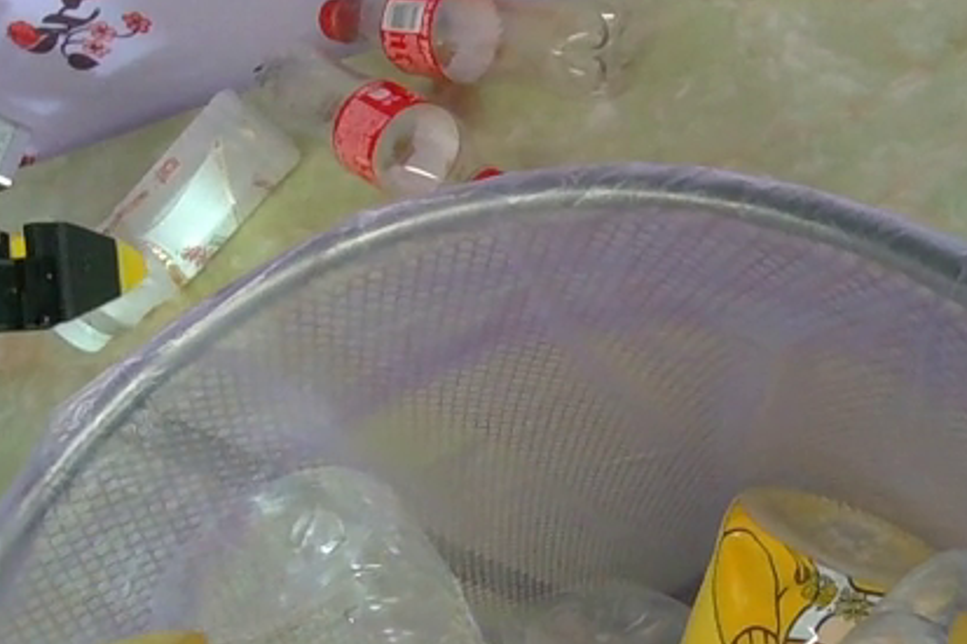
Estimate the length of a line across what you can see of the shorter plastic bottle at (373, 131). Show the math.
Real span ≈ 5.9 cm
Edge pixels: (352, 172), (398, 85)
Apparent span = √((398 − 352)² + (172 − 85)²) = 98 px
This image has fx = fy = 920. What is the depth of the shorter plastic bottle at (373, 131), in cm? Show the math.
Distance from the camera = focal length × real span ÷ apparent span = 920 × 5.9 ÷ 98 = 55.4 cm
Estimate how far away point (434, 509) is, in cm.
27.3
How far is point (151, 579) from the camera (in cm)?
21.6
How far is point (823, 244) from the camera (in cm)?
16.4
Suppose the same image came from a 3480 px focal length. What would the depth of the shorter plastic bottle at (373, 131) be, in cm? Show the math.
Distance from the camera = focal length × real span ÷ apparent span = 3480 × 5.9 ÷ 98 = 209.5 cm
